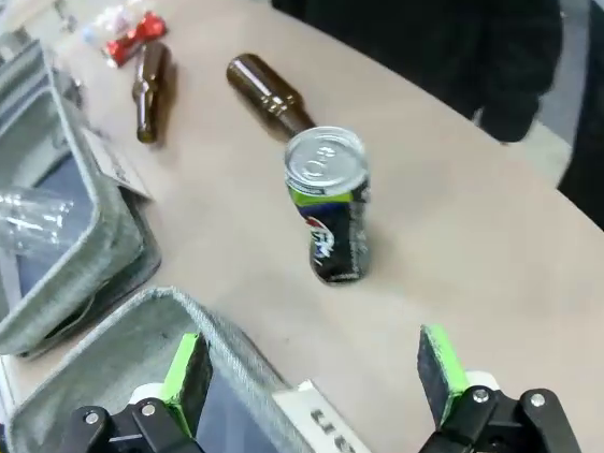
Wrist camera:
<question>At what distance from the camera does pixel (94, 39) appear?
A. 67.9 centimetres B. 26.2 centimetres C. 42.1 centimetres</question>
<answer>A.</answer>
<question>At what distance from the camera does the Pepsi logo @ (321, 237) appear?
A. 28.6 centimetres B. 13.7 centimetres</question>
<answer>A.</answer>
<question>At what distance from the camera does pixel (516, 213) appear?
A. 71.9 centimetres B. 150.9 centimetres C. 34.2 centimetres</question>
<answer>C.</answer>
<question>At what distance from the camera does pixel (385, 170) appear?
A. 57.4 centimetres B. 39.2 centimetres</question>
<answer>B.</answer>
